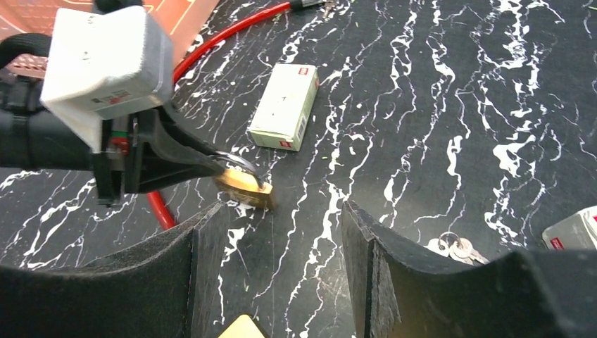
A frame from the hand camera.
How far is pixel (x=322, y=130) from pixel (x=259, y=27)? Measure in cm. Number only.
24.1

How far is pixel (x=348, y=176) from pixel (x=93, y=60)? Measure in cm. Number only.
26.4

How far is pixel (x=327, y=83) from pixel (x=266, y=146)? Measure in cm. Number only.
12.5

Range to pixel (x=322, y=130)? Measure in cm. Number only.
38.1

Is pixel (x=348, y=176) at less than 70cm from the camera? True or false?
true

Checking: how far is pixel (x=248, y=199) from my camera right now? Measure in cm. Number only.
33.0

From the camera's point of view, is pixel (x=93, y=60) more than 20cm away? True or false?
false

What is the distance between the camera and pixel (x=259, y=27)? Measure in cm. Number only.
50.1

